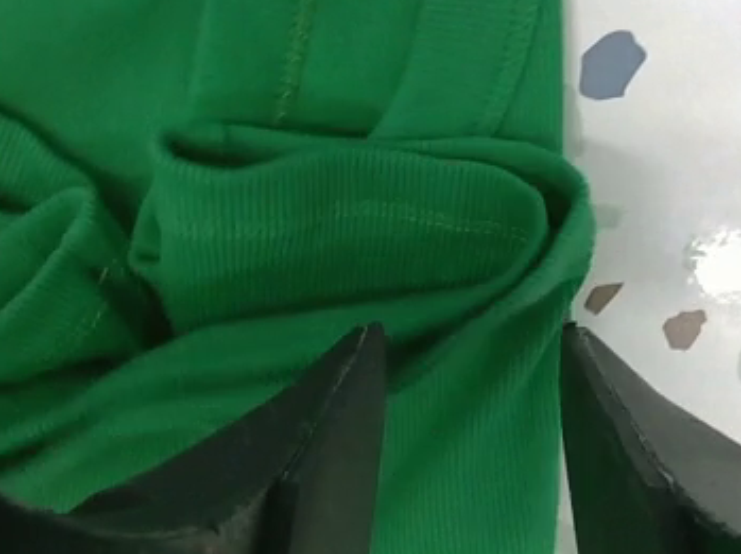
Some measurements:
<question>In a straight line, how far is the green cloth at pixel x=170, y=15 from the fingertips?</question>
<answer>around 0.10 m</answer>
